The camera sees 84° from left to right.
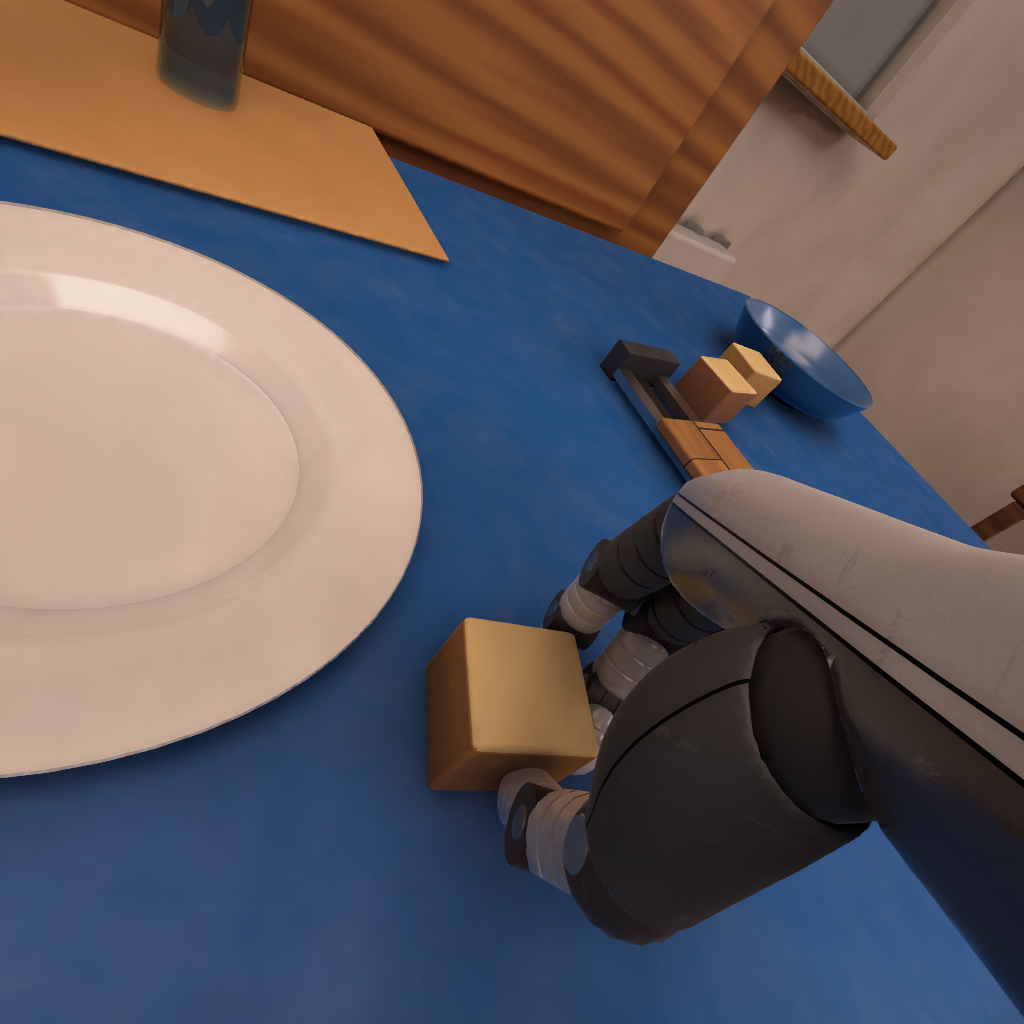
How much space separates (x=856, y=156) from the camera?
215.7cm

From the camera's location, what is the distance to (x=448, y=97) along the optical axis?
2.363 feet

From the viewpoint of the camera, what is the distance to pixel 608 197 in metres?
0.936

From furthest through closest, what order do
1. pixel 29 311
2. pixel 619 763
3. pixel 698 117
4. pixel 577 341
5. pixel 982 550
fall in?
pixel 698 117
pixel 577 341
pixel 29 311
pixel 619 763
pixel 982 550

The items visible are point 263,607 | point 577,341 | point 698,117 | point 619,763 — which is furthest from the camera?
point 698,117

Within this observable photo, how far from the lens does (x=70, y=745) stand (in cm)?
15.9

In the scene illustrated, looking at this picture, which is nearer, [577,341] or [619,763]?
[619,763]

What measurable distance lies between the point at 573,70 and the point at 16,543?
0.855 meters

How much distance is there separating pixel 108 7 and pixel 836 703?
80.8 cm

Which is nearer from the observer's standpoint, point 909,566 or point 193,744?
point 909,566

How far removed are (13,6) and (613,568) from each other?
0.600m

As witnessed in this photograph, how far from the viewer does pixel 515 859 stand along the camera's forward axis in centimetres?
16.9

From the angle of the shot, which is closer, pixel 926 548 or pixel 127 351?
pixel 926 548

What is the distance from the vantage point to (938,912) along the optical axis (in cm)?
31.0

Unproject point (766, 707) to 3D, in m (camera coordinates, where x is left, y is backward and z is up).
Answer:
(-0.041, -0.092, -0.032)

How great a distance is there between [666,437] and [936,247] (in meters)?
3.403

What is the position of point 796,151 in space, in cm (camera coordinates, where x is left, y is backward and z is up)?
(-101.2, -202.1, 128.3)

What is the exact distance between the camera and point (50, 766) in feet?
0.506

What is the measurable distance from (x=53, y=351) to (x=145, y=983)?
24.6 cm

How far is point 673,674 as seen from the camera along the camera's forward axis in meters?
0.107

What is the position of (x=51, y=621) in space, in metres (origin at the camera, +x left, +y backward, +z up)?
(0.148, -0.183, -0.035)

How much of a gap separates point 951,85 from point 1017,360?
129.0 cm

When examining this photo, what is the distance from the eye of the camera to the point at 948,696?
0.071 m
